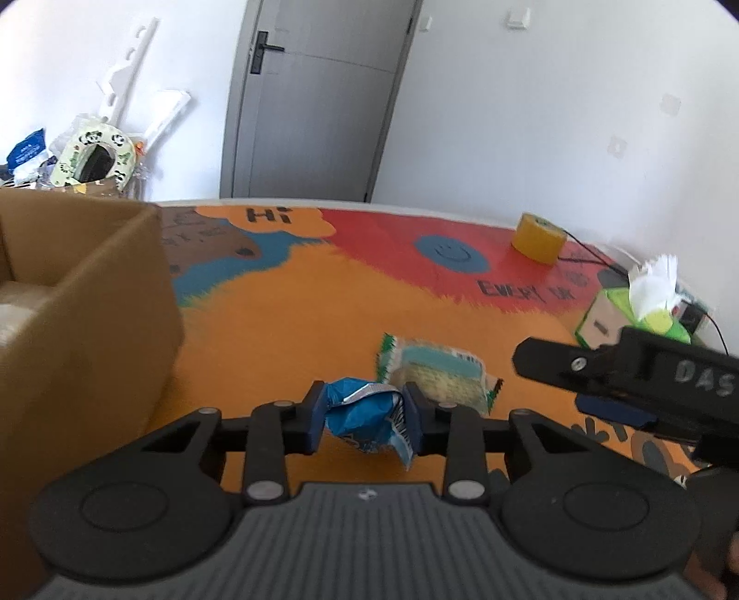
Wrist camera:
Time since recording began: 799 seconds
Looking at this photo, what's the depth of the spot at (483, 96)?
1.010 m.
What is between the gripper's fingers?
A crumpled blue wrapper
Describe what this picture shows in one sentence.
A black two-fingered gripper holds a crumpled blue wrapper over a colourful painted table, with a cardboard box on the left and a grey door behind.
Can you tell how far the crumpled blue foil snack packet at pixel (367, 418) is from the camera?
0.135 m.
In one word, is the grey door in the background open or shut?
Shut
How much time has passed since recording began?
799 seconds have passed since recording began.
